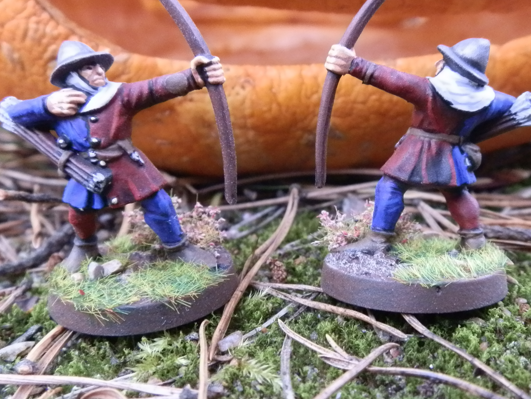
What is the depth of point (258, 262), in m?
0.092
